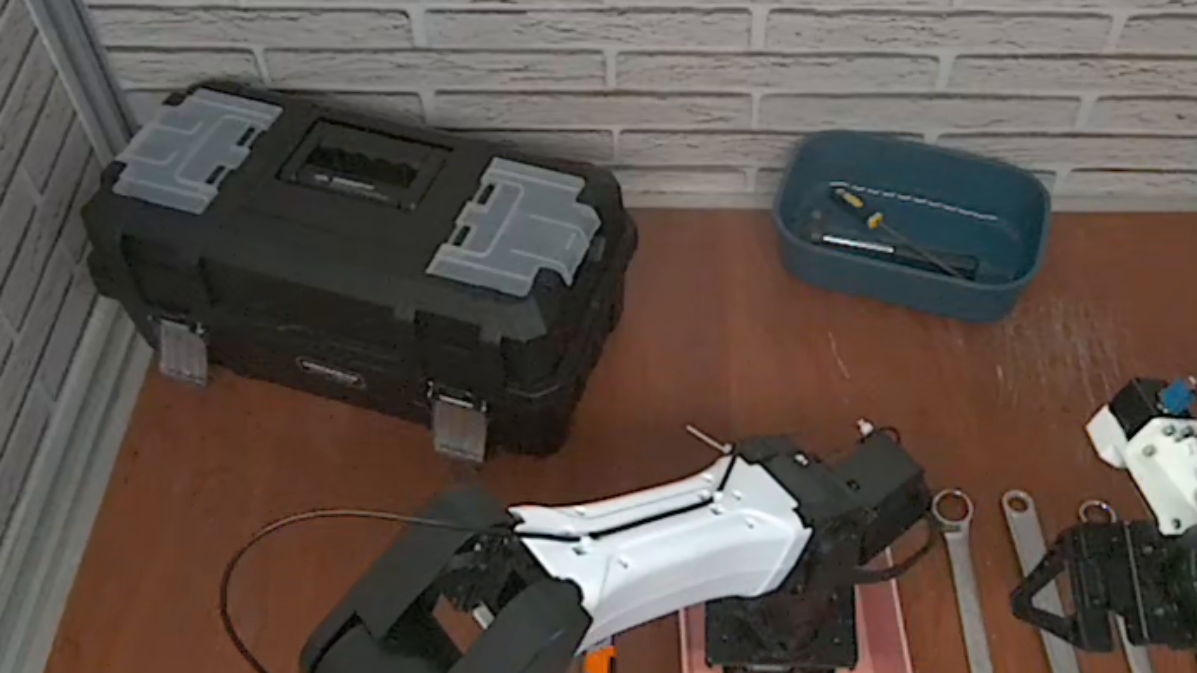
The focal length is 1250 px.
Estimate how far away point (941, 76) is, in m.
1.159
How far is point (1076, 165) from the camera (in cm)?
124.0
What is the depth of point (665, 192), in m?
1.266
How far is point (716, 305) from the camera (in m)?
1.154
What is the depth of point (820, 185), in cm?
122.2
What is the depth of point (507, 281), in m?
0.928
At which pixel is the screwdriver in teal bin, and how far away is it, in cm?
(850, 222), 120.8 cm
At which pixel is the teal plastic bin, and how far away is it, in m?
(931, 224), 1.214 m
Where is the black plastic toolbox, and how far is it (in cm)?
(526, 265), 93.8 cm
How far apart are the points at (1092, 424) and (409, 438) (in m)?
0.551
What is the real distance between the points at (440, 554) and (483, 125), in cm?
72.2
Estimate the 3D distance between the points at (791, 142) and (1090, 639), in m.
0.659
